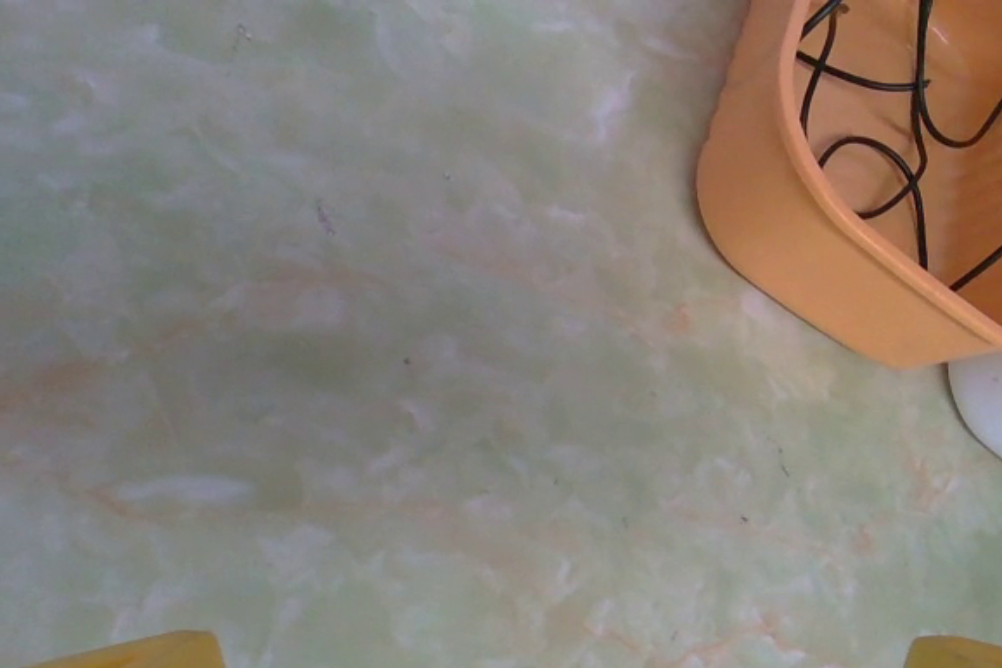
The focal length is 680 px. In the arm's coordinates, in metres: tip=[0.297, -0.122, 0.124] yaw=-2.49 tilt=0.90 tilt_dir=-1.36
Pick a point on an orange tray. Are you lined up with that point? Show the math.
Orange tray: at (779, 208)
Going straight down, the gripper lands at: (376, 613)
Gap right in the picture ≈ 0.114 m
Gap up in the picture ≈ 0.134 m
Picture right, in the arm's axes = (cos(yaw), sin(yaw)) = (cos(-2.49), sin(-2.49)) = (-0.795, -0.606)
Picture up, in the arm's axes = (-sin(yaw), cos(yaw)) = (0.606, -0.795)
Move = gap right · picture right + gap up · picture up = 0.114 · (-0.795, -0.606) + 0.134 · (0.606, -0.795) = (-0.009, -0.176) m
Goal = tip + move = (0.297, -0.122) + (-0.009, -0.176) = (0.288, -0.298) m
Length of the move = √((-0.009)² + (-0.176)²) = 0.176 m
Lined up (within 0.02 m)? 0.176 ≥ 0.02, so no
